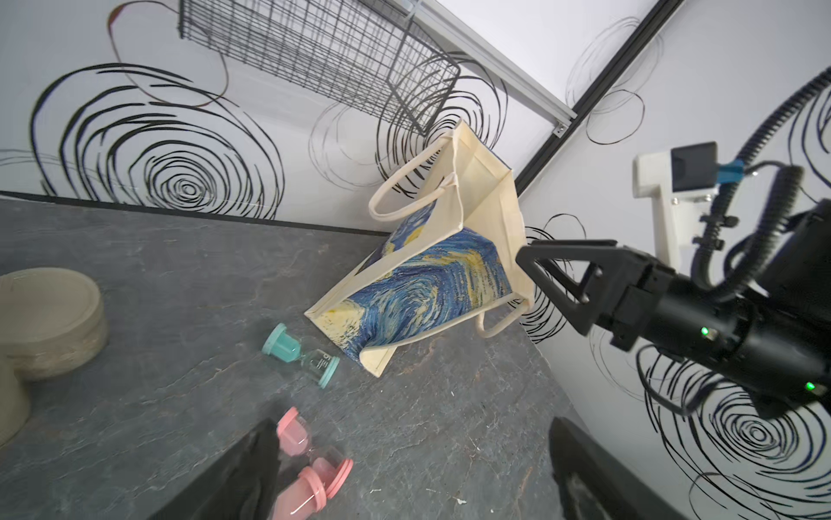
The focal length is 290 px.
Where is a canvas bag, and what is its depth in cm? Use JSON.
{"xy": [454, 233], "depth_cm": 33.0}
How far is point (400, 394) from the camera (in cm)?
48.0
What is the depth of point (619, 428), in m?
0.667
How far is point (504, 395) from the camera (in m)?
0.597
